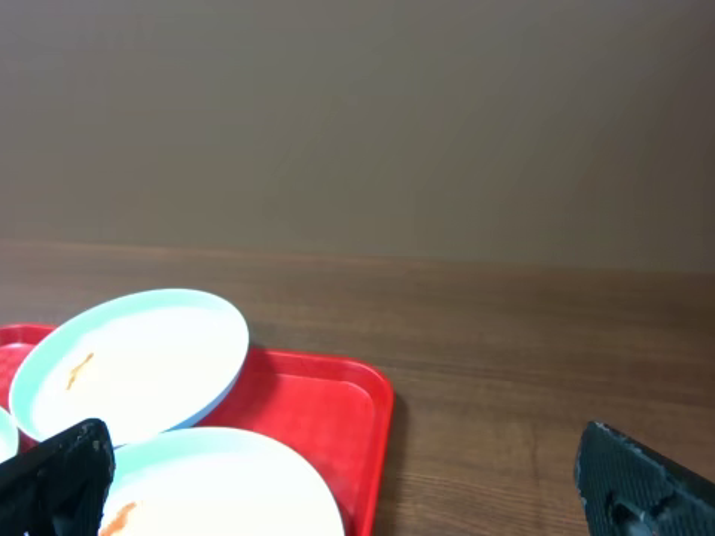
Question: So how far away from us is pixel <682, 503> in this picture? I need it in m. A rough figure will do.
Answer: Roughly 0.07 m

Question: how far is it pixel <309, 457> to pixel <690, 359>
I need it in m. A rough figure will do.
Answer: Roughly 0.34 m

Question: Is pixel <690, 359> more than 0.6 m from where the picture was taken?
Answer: No

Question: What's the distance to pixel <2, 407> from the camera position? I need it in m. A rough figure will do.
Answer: Roughly 0.38 m

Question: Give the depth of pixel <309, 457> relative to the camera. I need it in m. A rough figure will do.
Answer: Roughly 0.33 m

